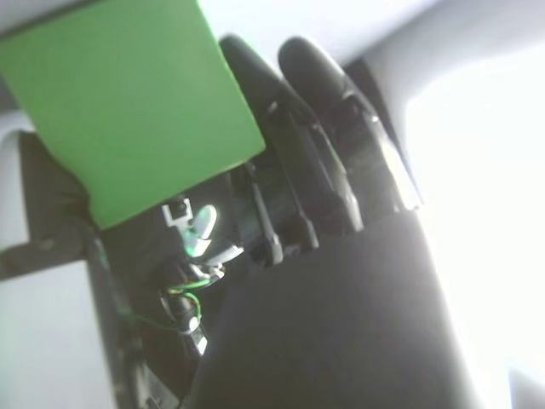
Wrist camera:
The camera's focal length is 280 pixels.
Looking at this photo, what's the depth of point (490, 23), in cm?
Answer:
34.7 centimeters
How far away from the viewer does point (514, 21) sit, in cm?
Answer:
32.6 centimeters
